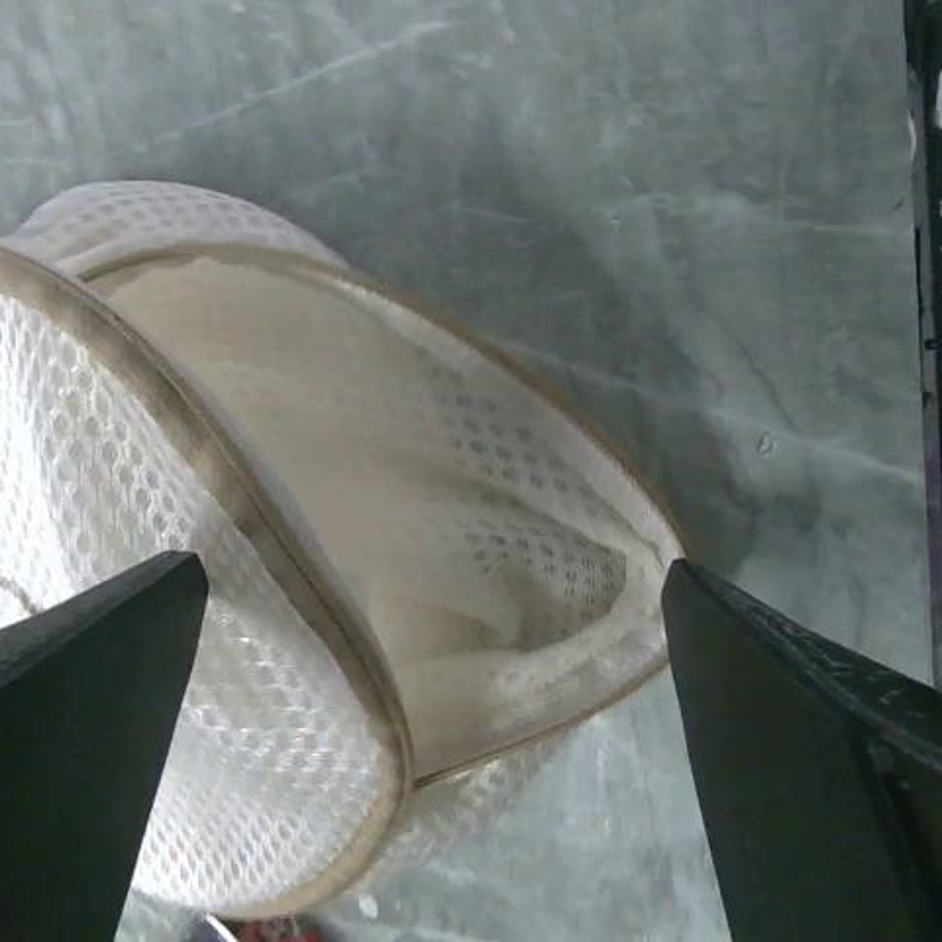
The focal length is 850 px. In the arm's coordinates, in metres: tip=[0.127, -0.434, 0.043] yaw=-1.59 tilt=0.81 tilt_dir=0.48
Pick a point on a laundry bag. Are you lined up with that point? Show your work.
Laundry bag: pixel (130, 383)
Going straight down, the gripper lands at: (432, 575)
Offset right in the image ≈ -0.038 m
Offset up in the image ≈ 0.034 m
Image right, in the arm's axes = (cos(yaw), sin(yaw)) = (cos(-1.59), sin(-1.59)) = (-0.019, -1.000)
Image up, in the arm's axes = (-sin(yaw), cos(yaw)) = (1.000, -0.019)
Move = offset right × image right + offset up × image up = -0.038 × (-0.019, -1.000) + 0.034 × (1.000, -0.019) = (0.035, 0.037) m
New position = tip + move = (0.127, -0.434) + (0.035, 0.037) = (0.162, -0.397) m
Length of the move = √(0.035² + 0.037²) = 0.051 m
Lined up (within 0.02 m)? 0.051 ≥ 0.02, so no
